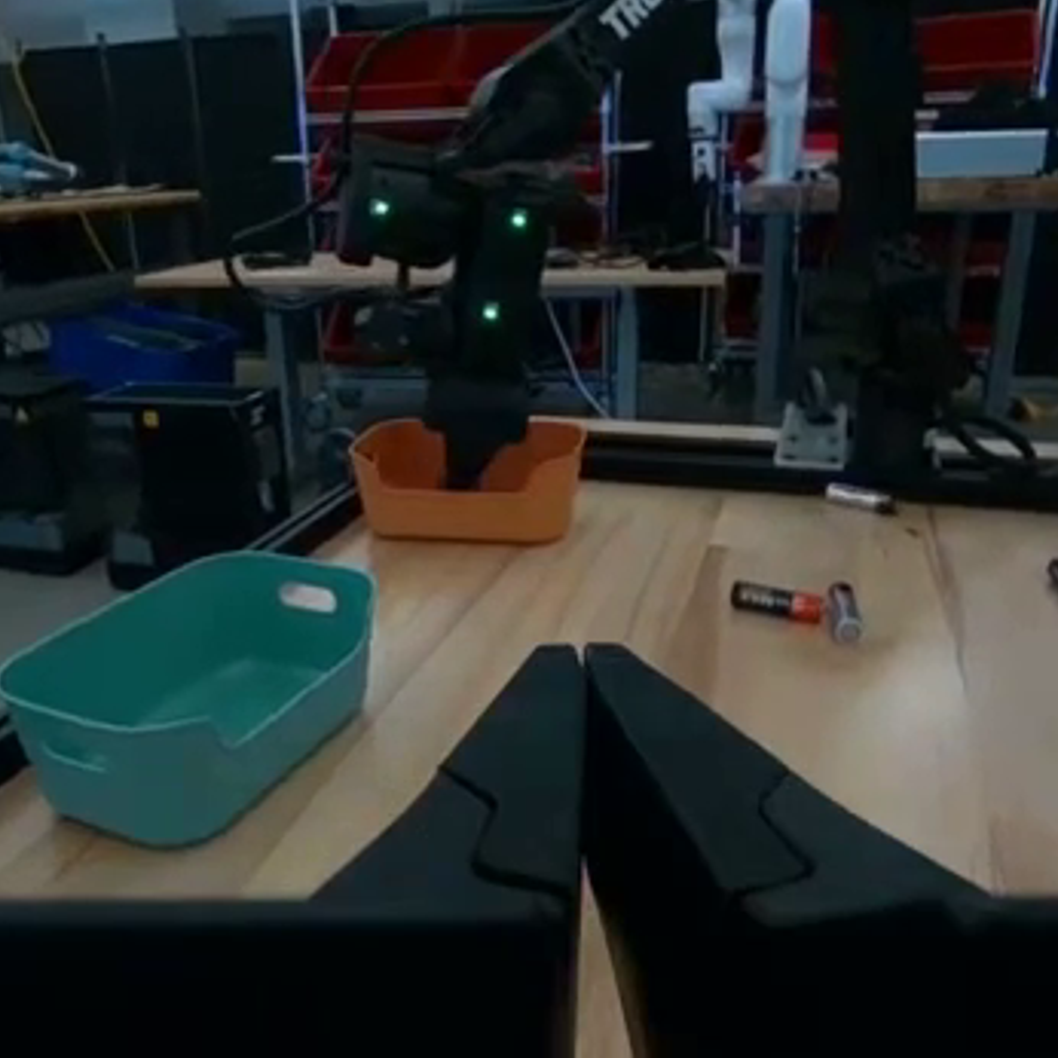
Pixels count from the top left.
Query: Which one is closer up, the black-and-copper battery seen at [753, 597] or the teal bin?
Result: The teal bin.
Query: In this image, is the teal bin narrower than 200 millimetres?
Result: Yes.
